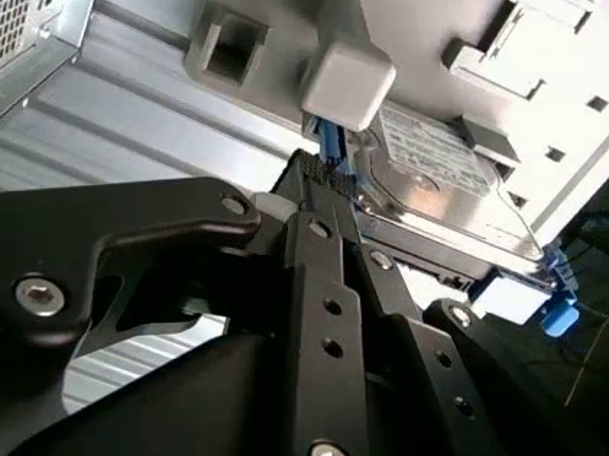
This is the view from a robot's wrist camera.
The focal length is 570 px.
<question>Of the surface at [180, 52] and the surface at [18, 382], is the latter farther from the camera? True or false?</question>
<answer>false</answer>
<question>how far is it the surface at [67, 133] to the surface at [18, 382]
[mm]</question>
<answer>342 mm</answer>
<question>Distance, the surface at [392, 6] to the surface at [181, 203] (mm)?</question>
<answer>262 mm</answer>
